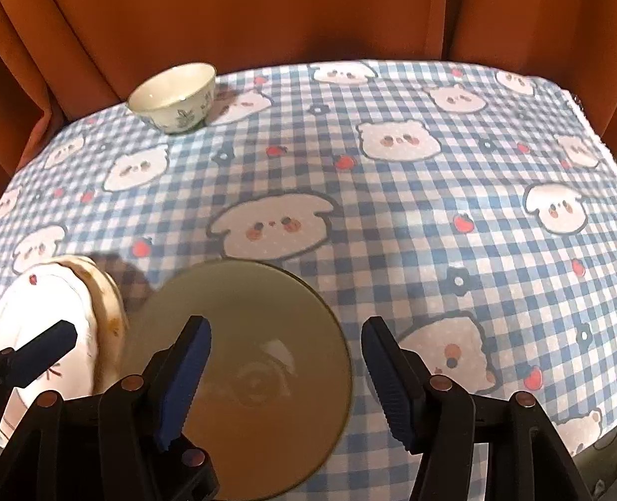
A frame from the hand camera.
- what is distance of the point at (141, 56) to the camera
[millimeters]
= 387
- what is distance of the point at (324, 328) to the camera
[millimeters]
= 136
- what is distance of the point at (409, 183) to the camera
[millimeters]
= 306
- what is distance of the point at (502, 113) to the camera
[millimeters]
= 377
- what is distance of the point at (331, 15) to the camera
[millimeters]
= 371
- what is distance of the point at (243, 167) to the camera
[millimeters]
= 331
